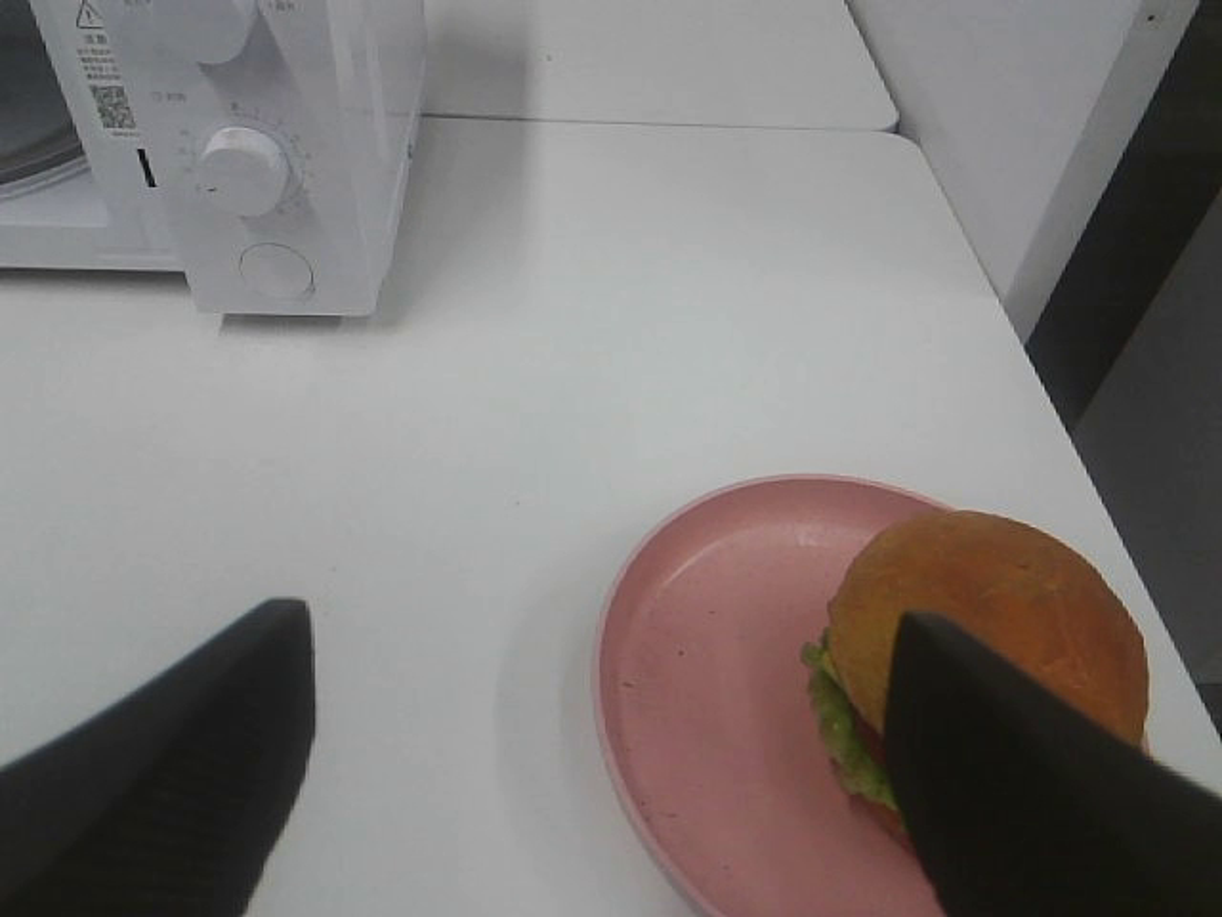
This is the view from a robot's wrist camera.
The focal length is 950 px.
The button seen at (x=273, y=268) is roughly 0.03 meters across.
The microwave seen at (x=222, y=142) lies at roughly 0.42 meters from the camera.
